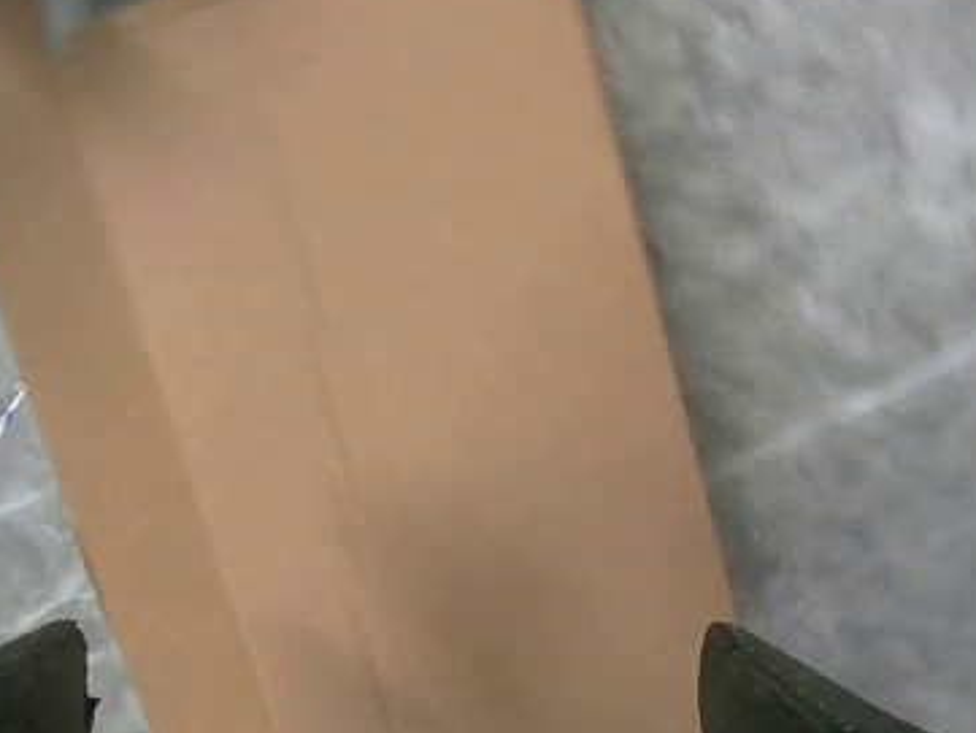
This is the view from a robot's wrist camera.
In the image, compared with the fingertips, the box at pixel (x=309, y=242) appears higher.
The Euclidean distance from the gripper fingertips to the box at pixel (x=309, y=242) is 8.1 centimetres.
